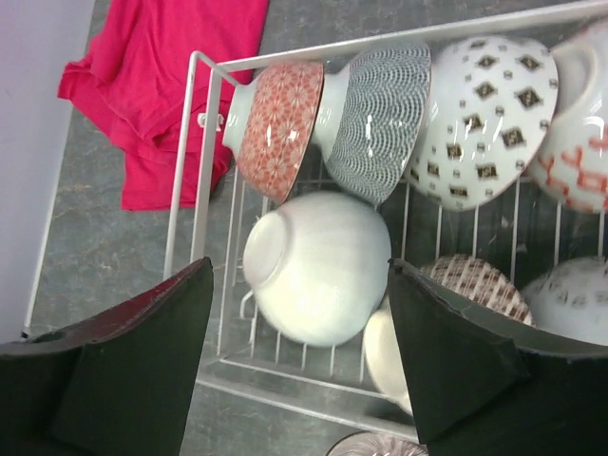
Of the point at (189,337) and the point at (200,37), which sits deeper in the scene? the point at (200,37)
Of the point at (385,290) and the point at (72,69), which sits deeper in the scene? the point at (72,69)
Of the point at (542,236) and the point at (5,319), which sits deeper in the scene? the point at (5,319)
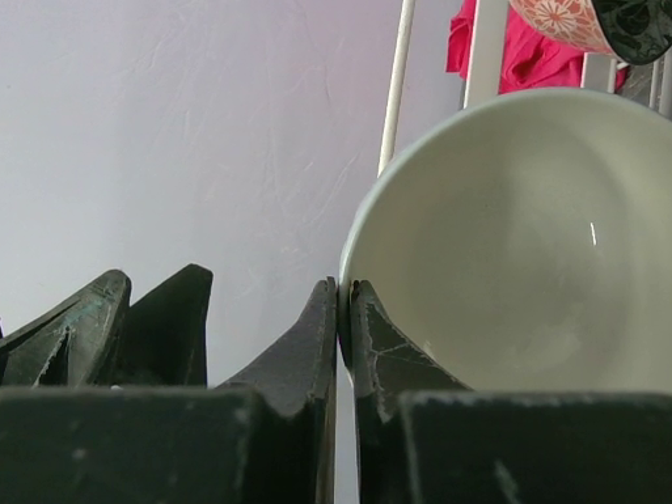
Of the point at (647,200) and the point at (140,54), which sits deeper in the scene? the point at (140,54)
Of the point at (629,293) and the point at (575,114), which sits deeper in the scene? the point at (629,293)
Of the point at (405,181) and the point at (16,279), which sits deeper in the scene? the point at (16,279)
